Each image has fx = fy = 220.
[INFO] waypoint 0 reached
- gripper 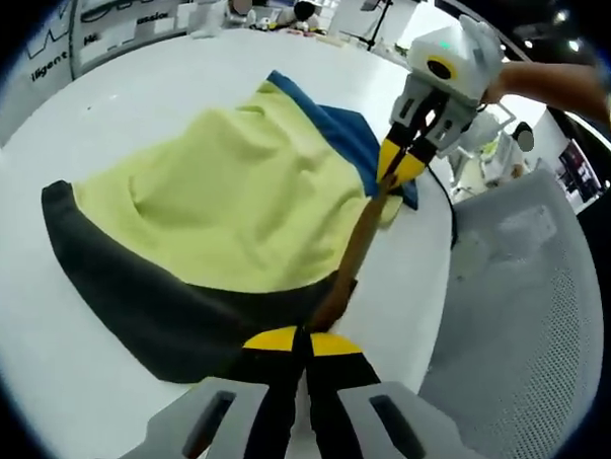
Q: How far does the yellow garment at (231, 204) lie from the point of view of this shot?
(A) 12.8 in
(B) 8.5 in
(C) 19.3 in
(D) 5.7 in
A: (D)
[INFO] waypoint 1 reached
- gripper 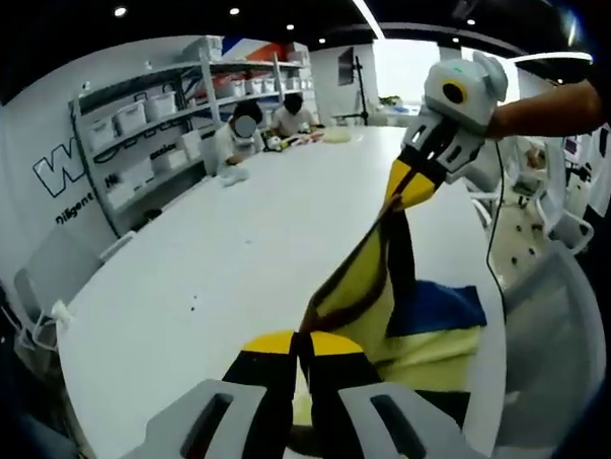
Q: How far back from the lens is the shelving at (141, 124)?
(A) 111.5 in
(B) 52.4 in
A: (B)
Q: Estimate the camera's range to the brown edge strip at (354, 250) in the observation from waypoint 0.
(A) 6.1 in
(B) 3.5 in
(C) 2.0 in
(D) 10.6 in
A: (A)
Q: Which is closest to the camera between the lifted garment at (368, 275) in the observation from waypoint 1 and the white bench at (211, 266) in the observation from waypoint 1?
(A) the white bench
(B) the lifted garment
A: (B)
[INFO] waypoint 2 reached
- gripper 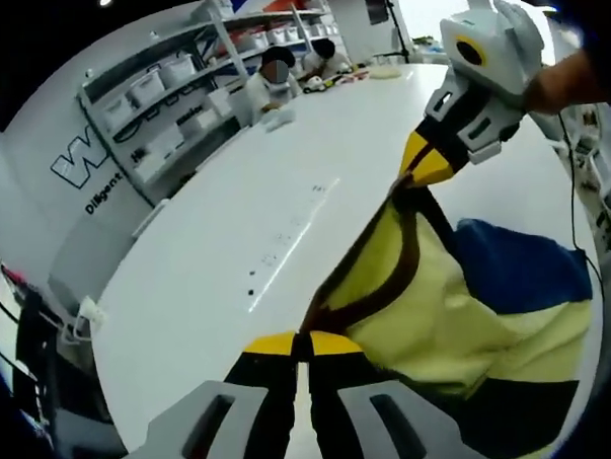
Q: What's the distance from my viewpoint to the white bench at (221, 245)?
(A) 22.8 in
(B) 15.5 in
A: (B)
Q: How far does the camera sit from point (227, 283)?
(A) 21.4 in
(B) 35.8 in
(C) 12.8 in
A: (C)
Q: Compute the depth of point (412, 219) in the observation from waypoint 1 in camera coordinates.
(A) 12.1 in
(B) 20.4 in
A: (B)
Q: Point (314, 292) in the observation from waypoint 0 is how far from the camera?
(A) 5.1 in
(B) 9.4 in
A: (A)
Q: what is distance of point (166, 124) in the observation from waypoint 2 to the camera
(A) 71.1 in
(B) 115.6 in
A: (A)
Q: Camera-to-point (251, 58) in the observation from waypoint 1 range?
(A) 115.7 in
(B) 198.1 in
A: (A)
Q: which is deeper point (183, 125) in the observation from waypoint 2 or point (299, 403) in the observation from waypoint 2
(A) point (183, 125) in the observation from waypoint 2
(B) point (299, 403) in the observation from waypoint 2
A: (A)
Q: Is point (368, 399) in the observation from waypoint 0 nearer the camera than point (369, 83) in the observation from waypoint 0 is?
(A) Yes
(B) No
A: (A)
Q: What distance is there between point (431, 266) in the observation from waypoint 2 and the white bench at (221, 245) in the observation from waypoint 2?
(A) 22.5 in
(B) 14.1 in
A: (B)
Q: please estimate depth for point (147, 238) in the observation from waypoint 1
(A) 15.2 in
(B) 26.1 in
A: (B)
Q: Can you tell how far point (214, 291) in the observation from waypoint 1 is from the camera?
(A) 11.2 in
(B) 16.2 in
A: (B)
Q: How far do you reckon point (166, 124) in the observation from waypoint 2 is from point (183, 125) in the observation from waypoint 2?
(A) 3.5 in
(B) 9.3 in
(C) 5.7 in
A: (B)
